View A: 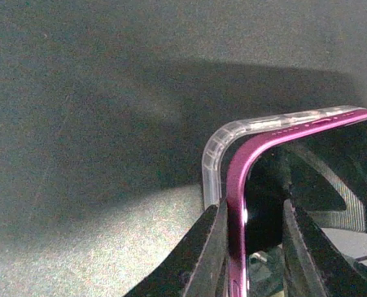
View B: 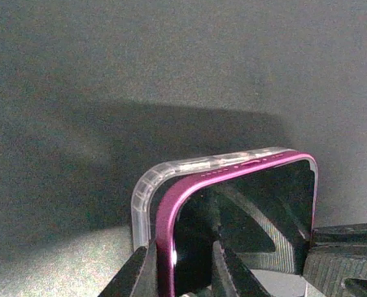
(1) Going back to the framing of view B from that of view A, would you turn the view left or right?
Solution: Right.
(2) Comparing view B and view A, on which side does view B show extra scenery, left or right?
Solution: Right.
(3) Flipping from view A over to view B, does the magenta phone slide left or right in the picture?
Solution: Left.
